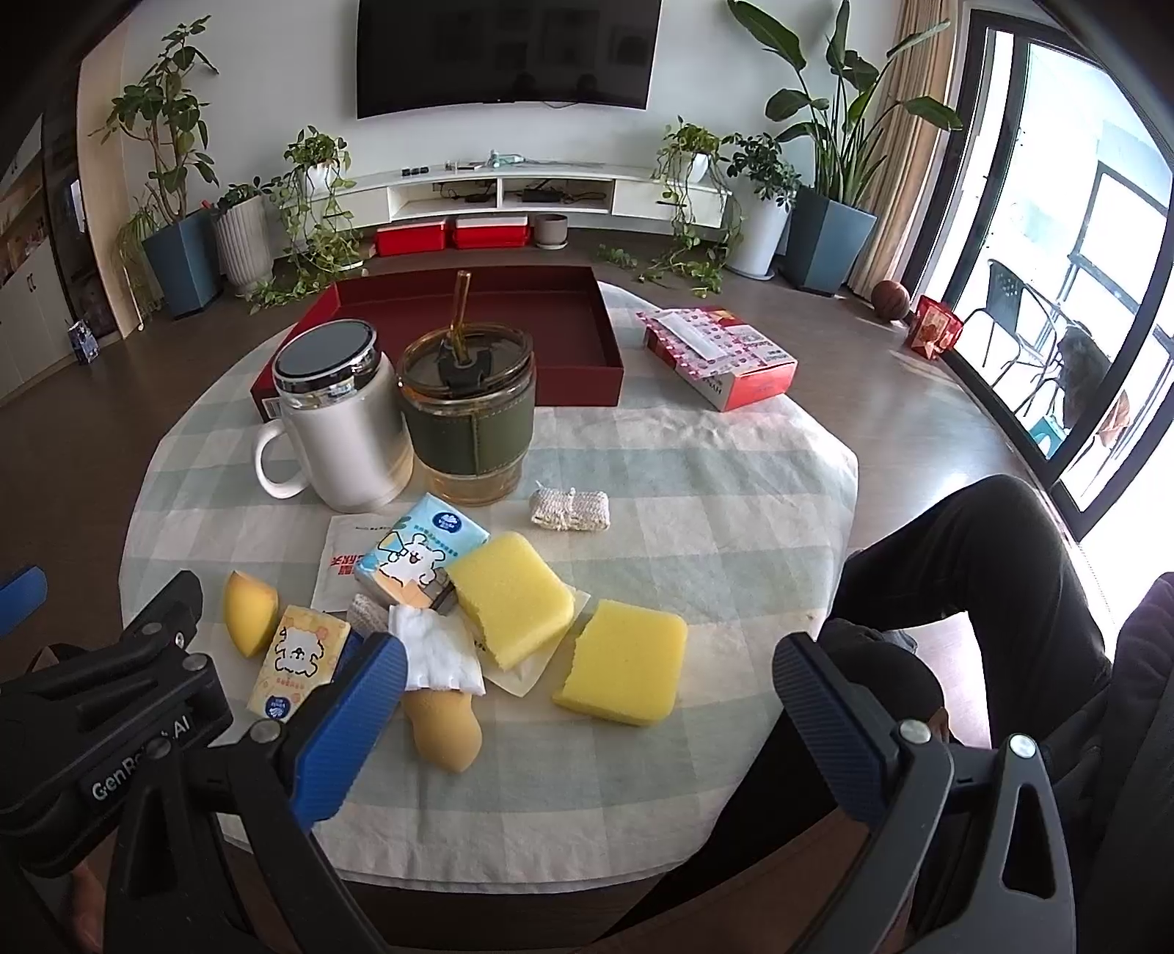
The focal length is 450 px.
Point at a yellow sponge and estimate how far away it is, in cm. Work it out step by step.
Position in the image: (629, 654)
Edges: (574, 652), (679, 675)
Size in pixels = sqrt((679 - 574)^2 + (675 - 652)^2) = 107 px
Actual size: about 5.8 cm
Depth = focal length * actual size / size in pixels = 450 * 5.8 / 107 = 24.4 cm
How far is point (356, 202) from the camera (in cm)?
139.5
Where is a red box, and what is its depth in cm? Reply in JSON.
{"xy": [417, 236], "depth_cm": 170.9}
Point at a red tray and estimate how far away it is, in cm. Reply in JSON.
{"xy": [556, 303], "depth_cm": 53.1}
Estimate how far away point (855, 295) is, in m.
2.096
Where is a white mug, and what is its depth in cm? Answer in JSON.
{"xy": [352, 445], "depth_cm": 25.8}
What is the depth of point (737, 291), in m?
1.766
